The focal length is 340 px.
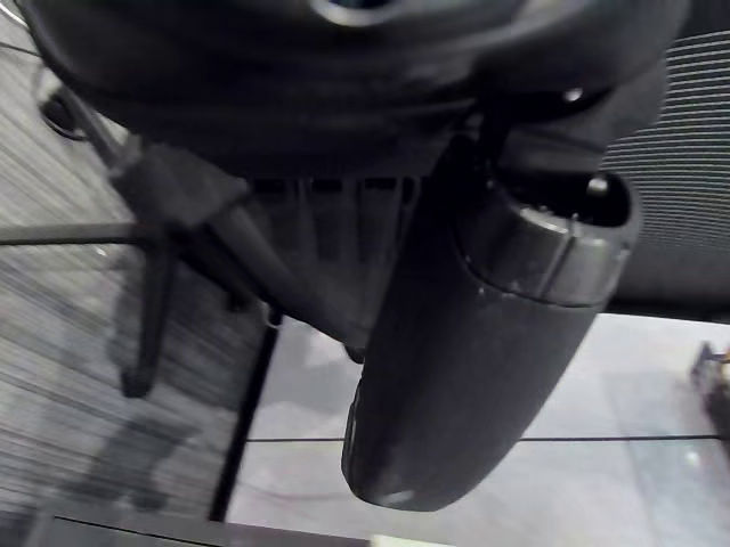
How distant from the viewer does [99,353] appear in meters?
0.671

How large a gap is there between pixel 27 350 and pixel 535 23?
82.3cm

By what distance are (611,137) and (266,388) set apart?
1.044 metres

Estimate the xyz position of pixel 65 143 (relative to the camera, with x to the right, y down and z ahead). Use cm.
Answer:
(-63.1, -28.5, 69.0)

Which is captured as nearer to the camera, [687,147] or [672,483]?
[687,147]

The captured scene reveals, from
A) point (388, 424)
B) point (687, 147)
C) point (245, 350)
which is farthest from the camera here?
point (245, 350)

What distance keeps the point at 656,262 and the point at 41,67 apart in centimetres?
108.6

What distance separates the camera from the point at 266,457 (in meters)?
0.853

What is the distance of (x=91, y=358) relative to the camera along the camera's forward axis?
658mm

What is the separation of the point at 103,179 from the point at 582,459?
1075 mm

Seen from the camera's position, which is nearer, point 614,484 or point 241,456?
point 614,484

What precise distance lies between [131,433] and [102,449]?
0.184ft

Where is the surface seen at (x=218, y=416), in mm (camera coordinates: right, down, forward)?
(-408, 329, 872)

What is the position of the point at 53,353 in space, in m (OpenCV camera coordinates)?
(-0.575, 0.120, 0.605)

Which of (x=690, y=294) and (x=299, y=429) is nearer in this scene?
(x=690, y=294)

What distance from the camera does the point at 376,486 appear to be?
0.252 feet

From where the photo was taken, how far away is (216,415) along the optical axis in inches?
34.09

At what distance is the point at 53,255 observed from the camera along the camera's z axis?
0.637 metres

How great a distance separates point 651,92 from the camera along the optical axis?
0.152 feet

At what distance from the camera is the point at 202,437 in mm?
820

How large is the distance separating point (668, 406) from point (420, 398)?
706 millimetres

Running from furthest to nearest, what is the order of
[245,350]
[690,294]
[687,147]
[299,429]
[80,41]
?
[245,350] > [299,429] > [690,294] > [687,147] > [80,41]

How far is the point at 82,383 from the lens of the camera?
0.635 meters
